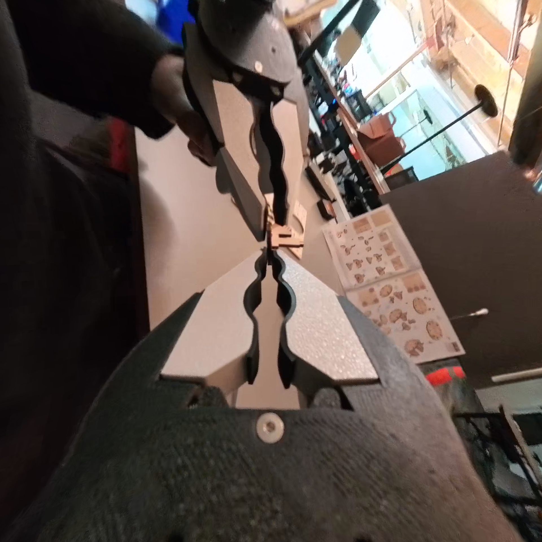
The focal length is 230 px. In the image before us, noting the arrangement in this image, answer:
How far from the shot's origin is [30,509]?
0.472 ft

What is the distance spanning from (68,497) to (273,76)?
216 millimetres

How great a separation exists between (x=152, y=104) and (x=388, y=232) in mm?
513

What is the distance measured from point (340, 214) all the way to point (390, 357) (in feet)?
2.58

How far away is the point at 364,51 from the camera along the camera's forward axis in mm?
4882

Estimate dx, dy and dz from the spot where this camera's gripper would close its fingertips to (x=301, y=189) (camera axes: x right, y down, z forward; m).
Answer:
(0.081, -0.206, 0.461)

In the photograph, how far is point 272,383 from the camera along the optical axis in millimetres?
268

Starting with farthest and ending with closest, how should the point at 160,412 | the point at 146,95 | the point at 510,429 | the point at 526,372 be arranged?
1. the point at 510,429
2. the point at 526,372
3. the point at 146,95
4. the point at 160,412

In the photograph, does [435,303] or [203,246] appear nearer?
[203,246]

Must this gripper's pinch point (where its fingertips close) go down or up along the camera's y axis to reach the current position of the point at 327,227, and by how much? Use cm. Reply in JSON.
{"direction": "up", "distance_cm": 10.9}

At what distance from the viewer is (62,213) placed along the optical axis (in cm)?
18.4

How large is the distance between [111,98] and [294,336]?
28.9 centimetres

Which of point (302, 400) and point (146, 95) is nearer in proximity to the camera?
point (146, 95)

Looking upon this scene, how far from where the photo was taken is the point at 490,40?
162.28 inches

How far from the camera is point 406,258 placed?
20.02 inches

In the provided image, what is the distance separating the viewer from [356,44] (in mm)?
2163

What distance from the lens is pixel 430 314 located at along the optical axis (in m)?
0.47

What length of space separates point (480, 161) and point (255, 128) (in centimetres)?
62.4

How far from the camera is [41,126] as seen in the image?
2.481 feet

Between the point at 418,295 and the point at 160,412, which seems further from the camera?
the point at 418,295

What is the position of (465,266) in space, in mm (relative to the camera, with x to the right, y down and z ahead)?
(413, -10, 483)

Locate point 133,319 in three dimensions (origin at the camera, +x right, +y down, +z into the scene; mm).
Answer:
(-122, 44, 203)

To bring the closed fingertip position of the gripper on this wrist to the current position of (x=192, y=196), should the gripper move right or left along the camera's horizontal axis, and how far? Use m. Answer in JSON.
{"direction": "left", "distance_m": 0.103}

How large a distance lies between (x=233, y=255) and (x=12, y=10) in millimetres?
266

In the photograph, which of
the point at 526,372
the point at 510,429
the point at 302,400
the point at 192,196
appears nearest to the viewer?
the point at 302,400

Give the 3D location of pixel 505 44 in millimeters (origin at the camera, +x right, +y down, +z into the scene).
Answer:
(4078, -3941, 3951)

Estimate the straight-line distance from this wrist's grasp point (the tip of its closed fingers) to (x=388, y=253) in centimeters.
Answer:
46.2
